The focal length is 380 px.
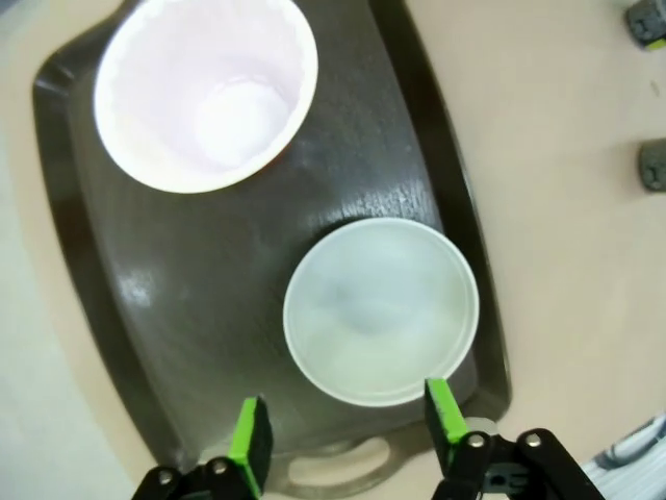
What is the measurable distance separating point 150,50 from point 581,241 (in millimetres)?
342

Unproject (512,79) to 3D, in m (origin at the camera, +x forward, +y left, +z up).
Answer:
(0.249, -0.148, 0.141)

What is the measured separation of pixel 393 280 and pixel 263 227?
96 millimetres

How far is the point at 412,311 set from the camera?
0.262 m

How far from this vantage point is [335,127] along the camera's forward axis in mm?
247

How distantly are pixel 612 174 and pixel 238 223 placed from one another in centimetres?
33.1

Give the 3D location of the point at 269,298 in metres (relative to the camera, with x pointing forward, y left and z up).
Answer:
(0.259, 0.039, -0.028)

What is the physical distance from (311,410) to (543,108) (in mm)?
305

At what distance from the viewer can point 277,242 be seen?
0.832ft

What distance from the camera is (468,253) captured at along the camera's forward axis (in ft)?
0.870

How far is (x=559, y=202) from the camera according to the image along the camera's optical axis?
0.271 m

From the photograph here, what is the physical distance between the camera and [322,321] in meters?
0.258

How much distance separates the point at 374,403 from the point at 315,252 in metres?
0.116

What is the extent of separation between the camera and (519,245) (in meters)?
0.273

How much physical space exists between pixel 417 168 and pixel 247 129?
0.119 meters

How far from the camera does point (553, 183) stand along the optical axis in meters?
0.268

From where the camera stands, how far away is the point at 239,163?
229 mm

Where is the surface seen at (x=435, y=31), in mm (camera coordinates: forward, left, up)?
(237, -82, 168)
